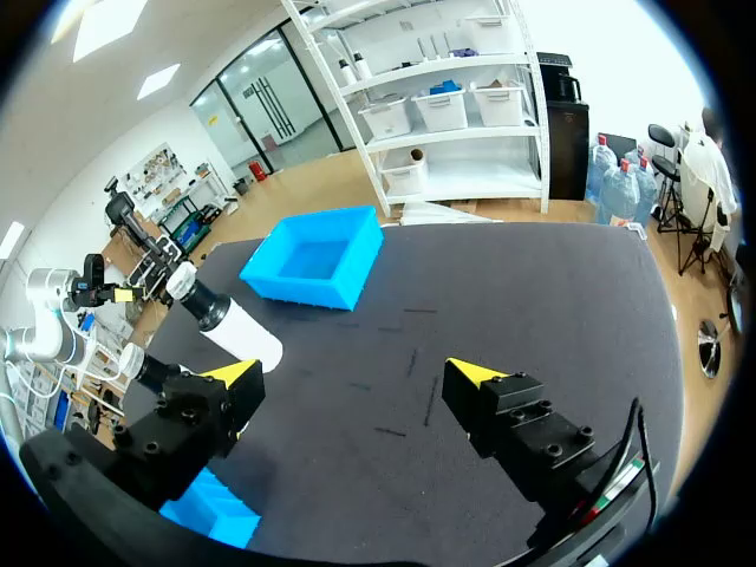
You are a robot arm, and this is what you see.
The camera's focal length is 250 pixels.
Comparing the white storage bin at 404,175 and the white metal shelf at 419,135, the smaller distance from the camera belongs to the white metal shelf.
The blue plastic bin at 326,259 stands 0.07 metres high.
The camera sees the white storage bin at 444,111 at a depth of 1.04 metres.
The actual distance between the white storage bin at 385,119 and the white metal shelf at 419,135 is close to 0.23 metres.
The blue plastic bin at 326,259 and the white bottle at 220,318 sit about 0.24 metres from each other.
